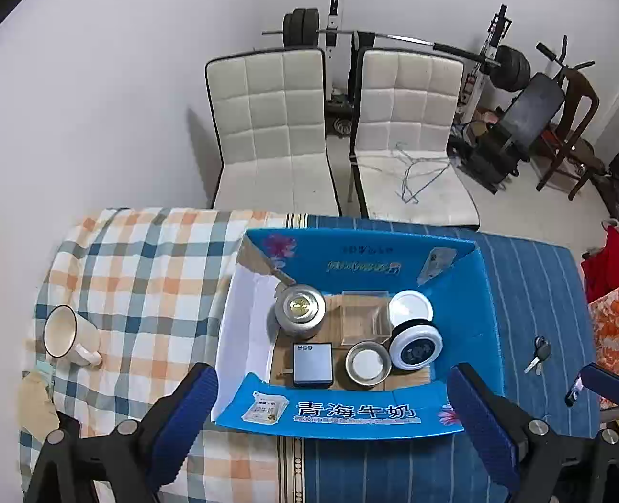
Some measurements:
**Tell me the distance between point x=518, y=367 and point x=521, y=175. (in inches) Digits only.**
75.0

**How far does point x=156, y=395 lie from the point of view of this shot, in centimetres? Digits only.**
36.6

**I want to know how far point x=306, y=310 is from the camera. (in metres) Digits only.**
0.379

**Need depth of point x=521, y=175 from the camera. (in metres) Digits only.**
1.670

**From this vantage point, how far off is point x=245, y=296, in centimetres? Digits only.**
37.8

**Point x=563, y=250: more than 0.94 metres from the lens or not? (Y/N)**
N

